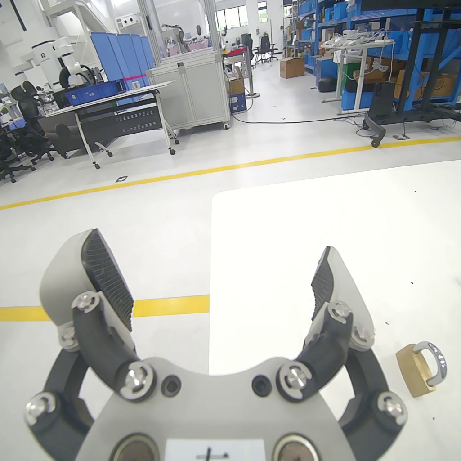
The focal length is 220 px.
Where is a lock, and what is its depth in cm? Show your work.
Location: (419, 369)
Opposite edges: (414, 343), (433, 391)
Span in the image = √((433 − 414)² + (391 − 343)²) = 52 px
True span ≈ 4.7 cm
Distance = focal length × true span / span in the image = 220 × 4.7 / 52 = 19.9 cm
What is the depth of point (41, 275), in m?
1.500
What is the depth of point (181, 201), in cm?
183.7
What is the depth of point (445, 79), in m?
1.906
